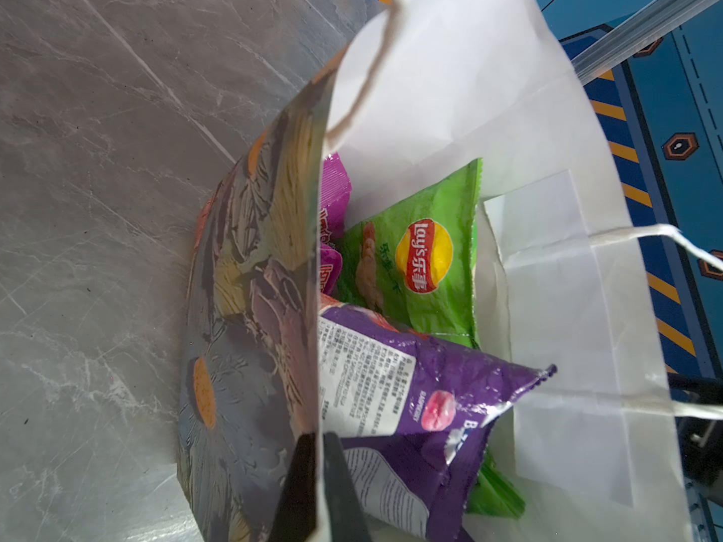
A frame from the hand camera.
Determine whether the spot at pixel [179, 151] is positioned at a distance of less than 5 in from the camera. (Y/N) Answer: N
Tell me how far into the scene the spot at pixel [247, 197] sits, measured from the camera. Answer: about 5.2 in
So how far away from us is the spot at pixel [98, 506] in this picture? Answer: about 9.6 in
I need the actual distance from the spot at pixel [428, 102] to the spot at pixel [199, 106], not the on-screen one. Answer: about 10.8 in
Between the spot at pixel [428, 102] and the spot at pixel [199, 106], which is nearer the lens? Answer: the spot at pixel [428, 102]
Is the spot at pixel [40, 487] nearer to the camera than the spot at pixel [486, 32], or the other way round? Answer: the spot at pixel [486, 32]
